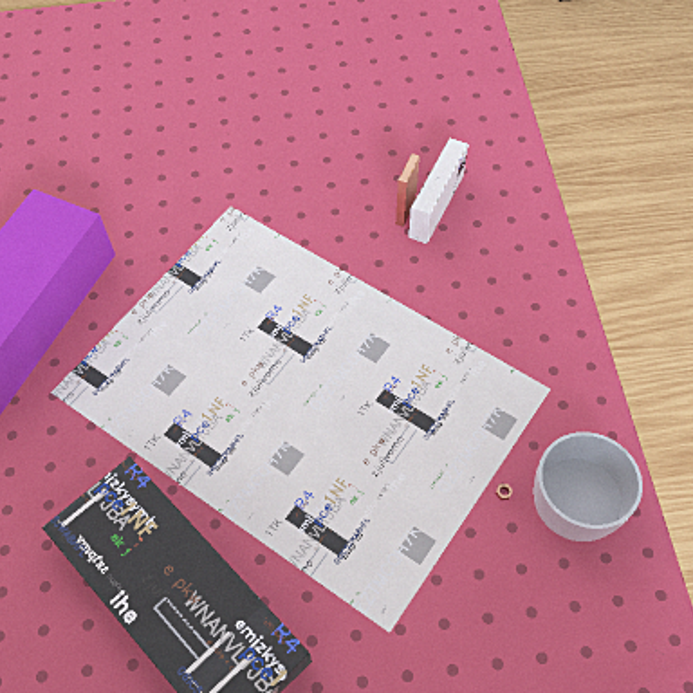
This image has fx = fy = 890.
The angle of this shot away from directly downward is 30 degrees.
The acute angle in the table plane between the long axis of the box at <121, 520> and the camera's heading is 43 degrees.
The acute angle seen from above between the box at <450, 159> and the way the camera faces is 26 degrees.
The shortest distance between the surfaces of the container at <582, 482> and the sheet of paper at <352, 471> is 2.5 centimetres.
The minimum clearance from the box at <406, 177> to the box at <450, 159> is 0.8 centimetres.
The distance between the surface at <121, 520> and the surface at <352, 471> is 15.7 centimetres.
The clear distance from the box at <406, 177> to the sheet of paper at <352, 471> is 6.1 centimetres.
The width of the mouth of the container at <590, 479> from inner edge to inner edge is 6.1 centimetres.
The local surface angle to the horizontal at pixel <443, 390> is 0 degrees.
